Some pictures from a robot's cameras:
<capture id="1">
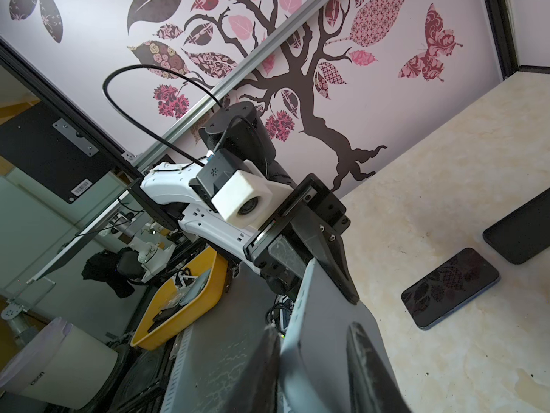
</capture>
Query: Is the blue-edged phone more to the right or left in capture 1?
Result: right
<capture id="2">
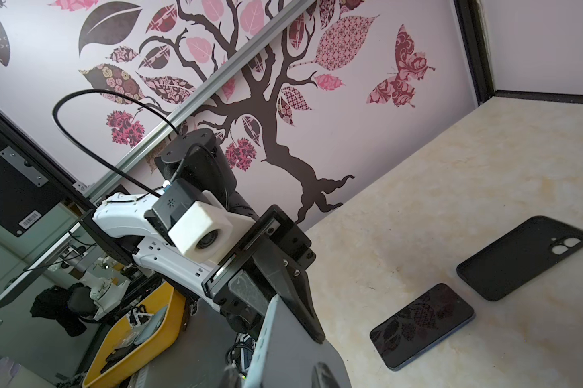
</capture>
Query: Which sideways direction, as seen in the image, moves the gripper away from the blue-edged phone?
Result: left
